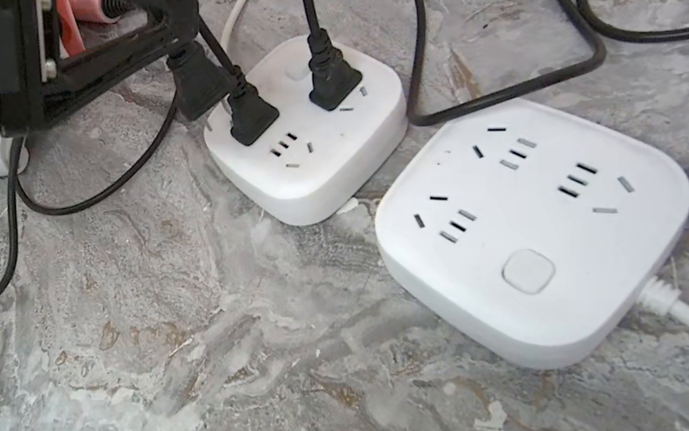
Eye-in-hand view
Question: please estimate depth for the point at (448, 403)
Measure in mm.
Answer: 249 mm

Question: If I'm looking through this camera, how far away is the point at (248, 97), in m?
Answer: 0.293 m

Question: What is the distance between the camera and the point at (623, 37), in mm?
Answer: 324 mm

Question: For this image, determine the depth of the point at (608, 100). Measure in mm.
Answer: 310 mm

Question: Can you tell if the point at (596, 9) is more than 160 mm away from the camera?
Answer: Yes

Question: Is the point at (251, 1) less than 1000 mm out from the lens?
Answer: Yes

